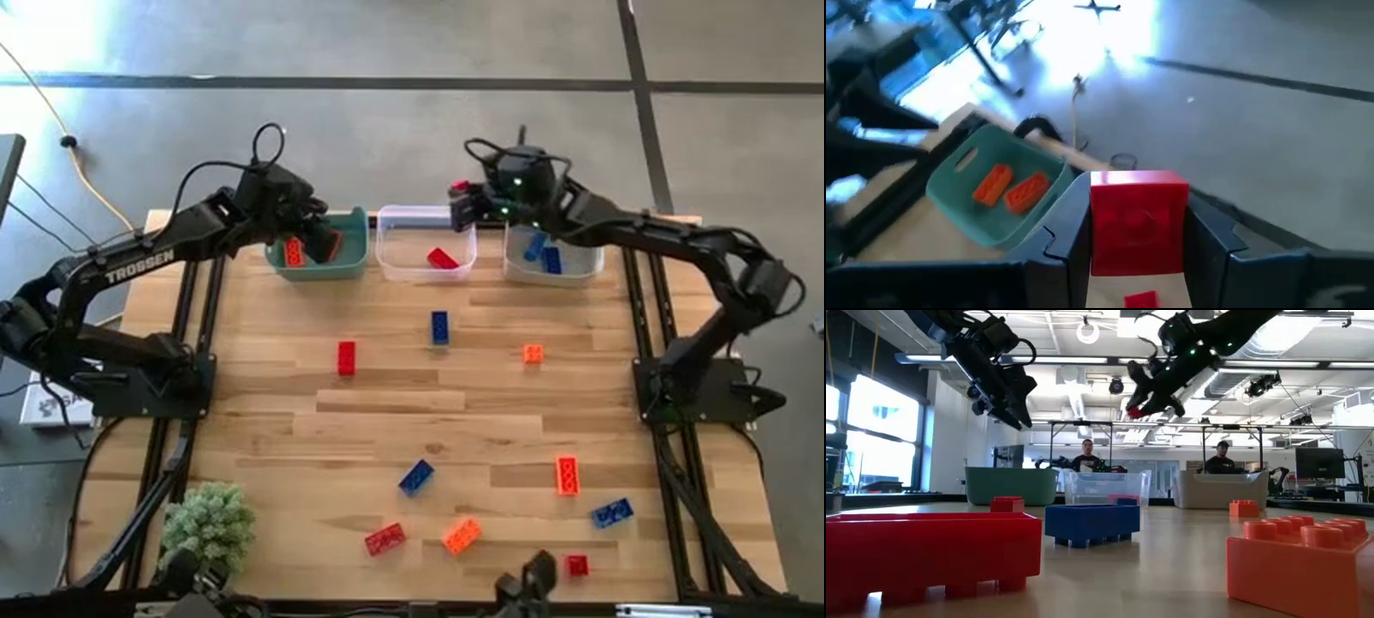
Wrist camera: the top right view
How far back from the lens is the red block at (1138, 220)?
Somewhere near 0.08 meters.
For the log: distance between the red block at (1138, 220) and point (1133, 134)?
roughly 1.53 meters
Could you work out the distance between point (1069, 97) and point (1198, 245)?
Roughly 1.98 meters.
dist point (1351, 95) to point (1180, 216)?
About 1.77 meters, straight-line.
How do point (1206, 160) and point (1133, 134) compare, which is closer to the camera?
Going with point (1206, 160).
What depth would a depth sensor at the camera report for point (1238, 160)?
Around 1.31 meters.
